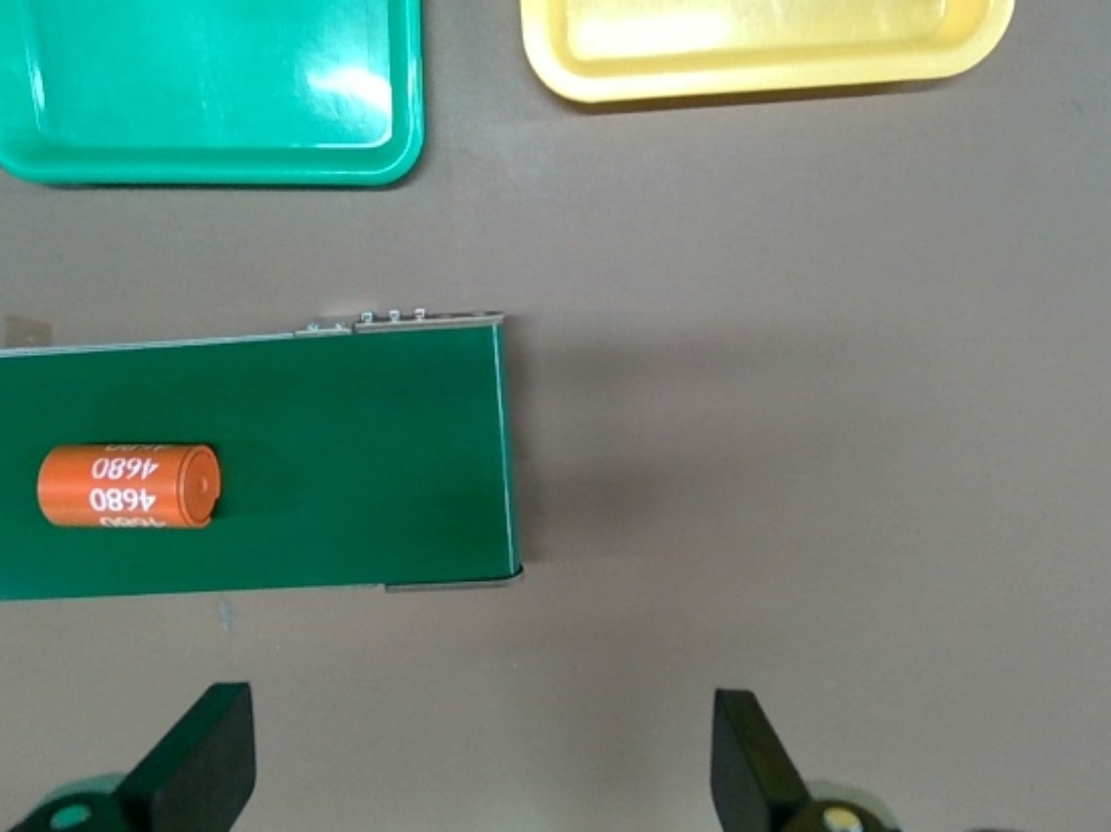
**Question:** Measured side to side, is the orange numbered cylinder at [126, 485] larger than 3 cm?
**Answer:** Yes

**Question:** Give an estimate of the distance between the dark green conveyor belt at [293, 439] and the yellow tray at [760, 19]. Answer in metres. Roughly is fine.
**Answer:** Estimated: 0.36 m.

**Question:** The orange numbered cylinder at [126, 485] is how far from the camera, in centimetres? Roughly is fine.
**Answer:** It's 42 cm away.

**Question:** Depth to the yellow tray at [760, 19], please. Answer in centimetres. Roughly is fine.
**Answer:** About 44 cm from the camera.

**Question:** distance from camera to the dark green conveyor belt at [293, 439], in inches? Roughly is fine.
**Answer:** 17 in or so.

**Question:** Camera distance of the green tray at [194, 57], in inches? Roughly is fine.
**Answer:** I'd estimate 18 in.

